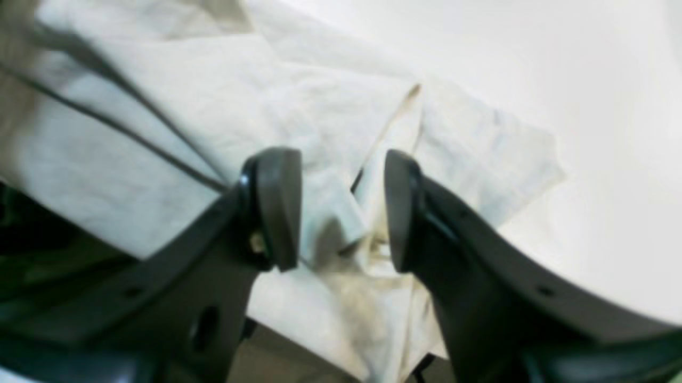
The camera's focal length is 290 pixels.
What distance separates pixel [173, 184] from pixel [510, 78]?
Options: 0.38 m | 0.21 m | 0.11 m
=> 0.21 m
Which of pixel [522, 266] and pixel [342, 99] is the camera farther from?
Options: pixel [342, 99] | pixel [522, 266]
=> pixel [342, 99]
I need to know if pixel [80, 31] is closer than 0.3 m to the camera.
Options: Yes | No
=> Yes
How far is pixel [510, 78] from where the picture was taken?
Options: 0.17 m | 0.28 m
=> 0.17 m
